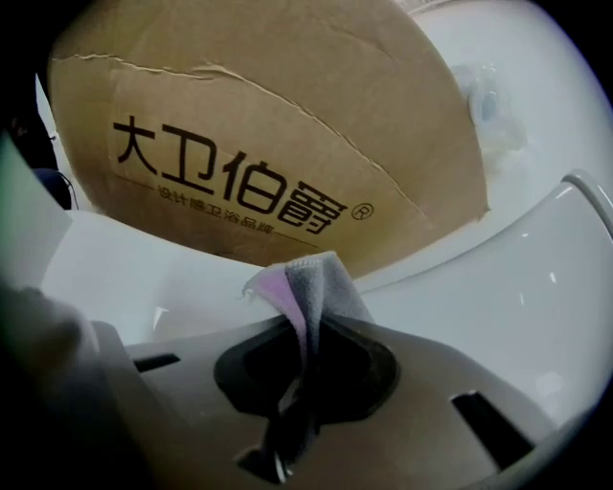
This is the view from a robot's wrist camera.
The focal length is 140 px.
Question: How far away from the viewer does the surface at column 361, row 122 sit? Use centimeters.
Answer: 10.6 centimeters

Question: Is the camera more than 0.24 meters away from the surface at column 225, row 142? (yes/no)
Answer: no

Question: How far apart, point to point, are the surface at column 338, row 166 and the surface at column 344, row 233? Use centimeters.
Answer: 12.4 centimeters

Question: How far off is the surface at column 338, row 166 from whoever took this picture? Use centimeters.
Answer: 14.7 centimeters

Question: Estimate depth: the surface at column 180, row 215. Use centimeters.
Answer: 19.2 centimeters

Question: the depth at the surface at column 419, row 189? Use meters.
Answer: 0.163 meters

